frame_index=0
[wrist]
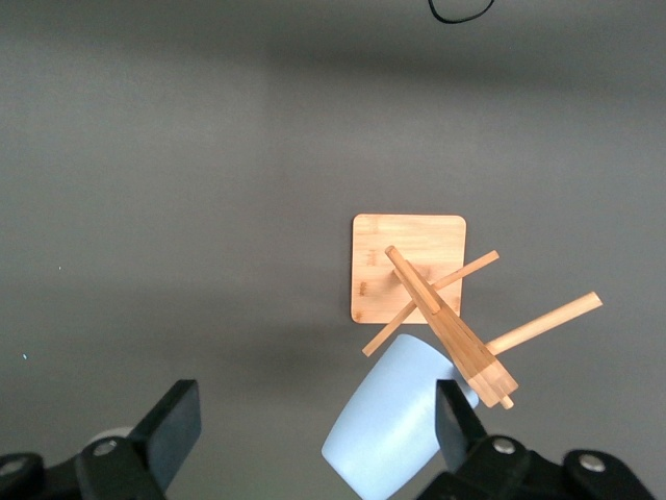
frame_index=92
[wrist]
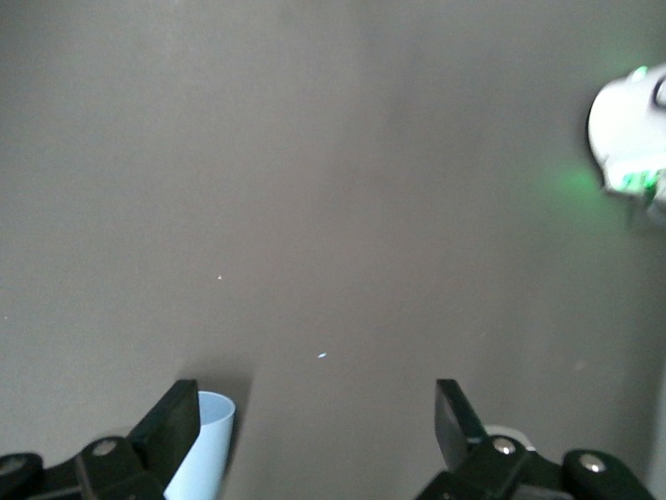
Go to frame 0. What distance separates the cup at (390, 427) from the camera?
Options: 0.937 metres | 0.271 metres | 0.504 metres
0.271 metres
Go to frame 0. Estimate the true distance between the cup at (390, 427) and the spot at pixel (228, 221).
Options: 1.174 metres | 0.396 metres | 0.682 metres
0.396 metres
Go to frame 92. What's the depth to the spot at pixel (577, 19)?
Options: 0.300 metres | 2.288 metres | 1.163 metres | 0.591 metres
0.591 metres
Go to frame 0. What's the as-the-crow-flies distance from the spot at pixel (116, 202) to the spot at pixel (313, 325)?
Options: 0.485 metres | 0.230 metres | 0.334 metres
0.334 metres
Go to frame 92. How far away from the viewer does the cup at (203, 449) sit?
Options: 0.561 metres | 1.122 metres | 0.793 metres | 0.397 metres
0.397 metres
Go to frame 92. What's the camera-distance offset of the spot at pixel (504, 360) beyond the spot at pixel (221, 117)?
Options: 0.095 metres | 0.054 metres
0.095 metres
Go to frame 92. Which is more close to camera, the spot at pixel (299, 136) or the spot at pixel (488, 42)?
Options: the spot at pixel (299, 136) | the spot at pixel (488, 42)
the spot at pixel (299, 136)
